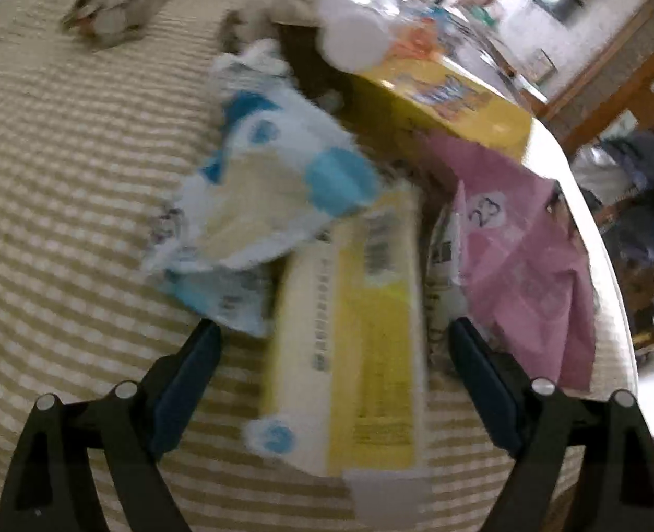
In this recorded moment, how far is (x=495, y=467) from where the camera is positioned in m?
0.139

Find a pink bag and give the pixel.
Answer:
(526, 253)

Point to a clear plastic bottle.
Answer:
(359, 23)

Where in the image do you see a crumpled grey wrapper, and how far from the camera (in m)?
(119, 7), 0.126 m

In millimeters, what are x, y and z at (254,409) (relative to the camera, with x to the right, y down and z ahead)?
(-28, 56, 115)

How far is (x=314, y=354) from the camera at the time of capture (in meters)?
0.100

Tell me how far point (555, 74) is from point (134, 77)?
307.6cm

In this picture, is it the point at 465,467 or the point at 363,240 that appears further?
the point at 465,467

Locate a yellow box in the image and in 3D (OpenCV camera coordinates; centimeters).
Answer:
[448, 101], at (6.0, -8.1, 13.7)

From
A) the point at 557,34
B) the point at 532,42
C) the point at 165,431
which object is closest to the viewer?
the point at 165,431

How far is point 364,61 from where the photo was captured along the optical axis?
0.399 ft

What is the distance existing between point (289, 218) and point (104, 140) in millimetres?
121

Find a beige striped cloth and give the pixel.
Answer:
[51,180]

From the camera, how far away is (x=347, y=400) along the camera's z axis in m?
0.095

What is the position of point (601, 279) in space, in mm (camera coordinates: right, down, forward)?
(333, 26, 285)

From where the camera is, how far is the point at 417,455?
0.282 ft

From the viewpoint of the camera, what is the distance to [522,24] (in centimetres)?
209.9

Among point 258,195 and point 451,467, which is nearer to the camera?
point 258,195

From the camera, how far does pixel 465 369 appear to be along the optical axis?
95 mm

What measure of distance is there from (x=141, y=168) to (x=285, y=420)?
131mm

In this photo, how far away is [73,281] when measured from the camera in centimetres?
10.3

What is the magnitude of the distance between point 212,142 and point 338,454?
15.7 cm
